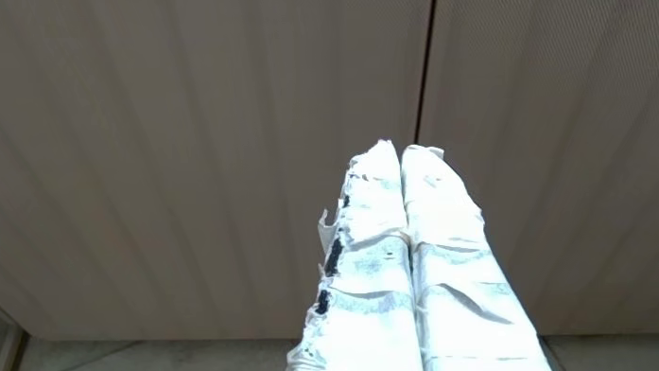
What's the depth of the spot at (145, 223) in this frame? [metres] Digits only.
0.512

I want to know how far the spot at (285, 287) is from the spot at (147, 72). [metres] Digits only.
0.296

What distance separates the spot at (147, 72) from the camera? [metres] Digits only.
0.372

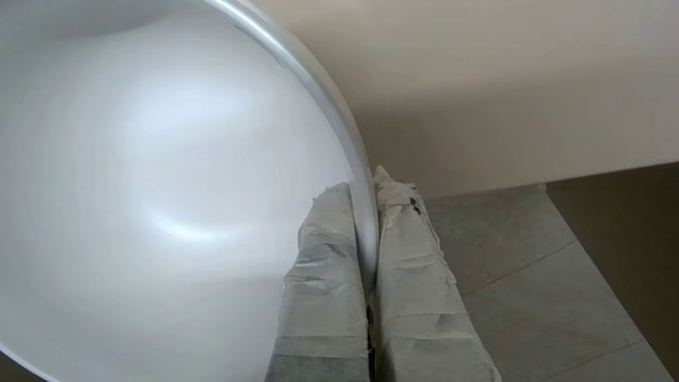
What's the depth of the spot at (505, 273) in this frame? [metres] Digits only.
1.209

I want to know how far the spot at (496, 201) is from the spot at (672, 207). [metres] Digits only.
0.717

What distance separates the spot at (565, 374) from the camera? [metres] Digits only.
1.302

